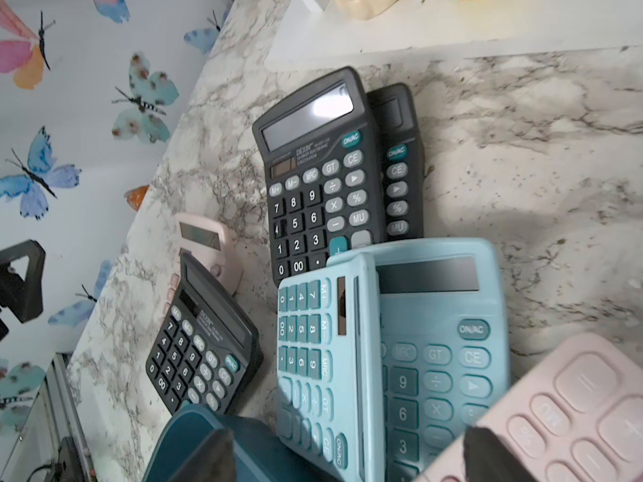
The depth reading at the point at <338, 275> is 22.6 cm.
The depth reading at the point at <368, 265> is 18.3 cm.
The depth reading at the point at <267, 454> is 24.1 cm.
